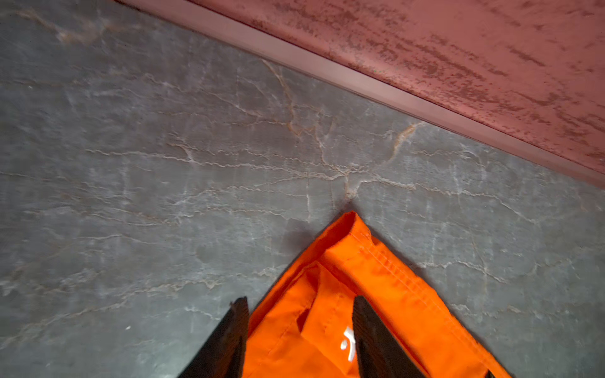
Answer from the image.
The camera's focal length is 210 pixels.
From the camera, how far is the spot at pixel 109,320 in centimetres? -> Approximately 15.0 centimeters.
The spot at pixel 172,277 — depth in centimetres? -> Approximately 16.0 centimeters.
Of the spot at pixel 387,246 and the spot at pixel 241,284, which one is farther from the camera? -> The spot at pixel 387,246.
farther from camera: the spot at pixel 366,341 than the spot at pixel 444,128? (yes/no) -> No.
